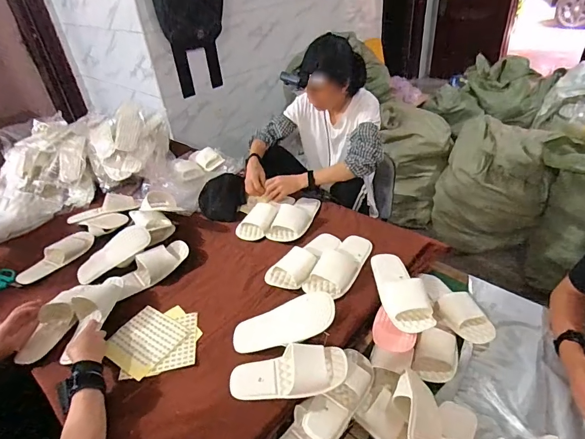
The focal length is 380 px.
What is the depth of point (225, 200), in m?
1.428
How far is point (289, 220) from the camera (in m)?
1.252
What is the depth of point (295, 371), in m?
0.797
